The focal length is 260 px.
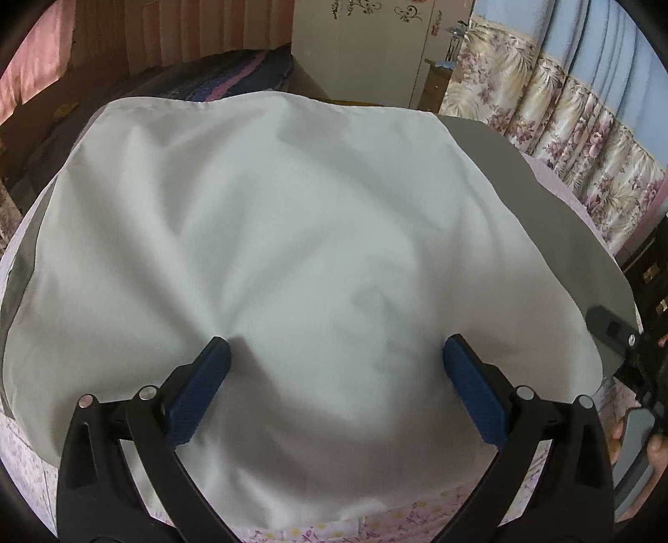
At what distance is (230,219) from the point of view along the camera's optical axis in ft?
0.413

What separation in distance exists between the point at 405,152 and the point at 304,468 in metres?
0.202

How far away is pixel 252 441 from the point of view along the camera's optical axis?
0.081m

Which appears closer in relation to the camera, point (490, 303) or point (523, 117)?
point (490, 303)

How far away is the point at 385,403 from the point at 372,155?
15.1 cm

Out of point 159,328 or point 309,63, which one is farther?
point 309,63

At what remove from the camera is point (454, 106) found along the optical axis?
1.332 feet

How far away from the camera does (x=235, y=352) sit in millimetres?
101

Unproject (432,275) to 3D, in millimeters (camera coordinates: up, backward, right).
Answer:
(-3, -124, 50)

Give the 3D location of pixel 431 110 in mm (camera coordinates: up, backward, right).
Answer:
(1141, -1521, 706)

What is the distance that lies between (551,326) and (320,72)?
255.6 centimetres

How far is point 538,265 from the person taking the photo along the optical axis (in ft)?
0.438

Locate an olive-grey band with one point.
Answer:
(542, 217)

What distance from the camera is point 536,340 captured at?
0.109 metres

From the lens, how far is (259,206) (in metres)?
0.130

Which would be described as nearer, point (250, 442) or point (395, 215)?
point (250, 442)

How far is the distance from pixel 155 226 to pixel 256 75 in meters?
1.543

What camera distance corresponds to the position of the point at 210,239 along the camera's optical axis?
0.394 feet

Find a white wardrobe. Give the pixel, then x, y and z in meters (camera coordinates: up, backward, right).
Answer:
[368,50], at (1.957, -1.692, 0.302)
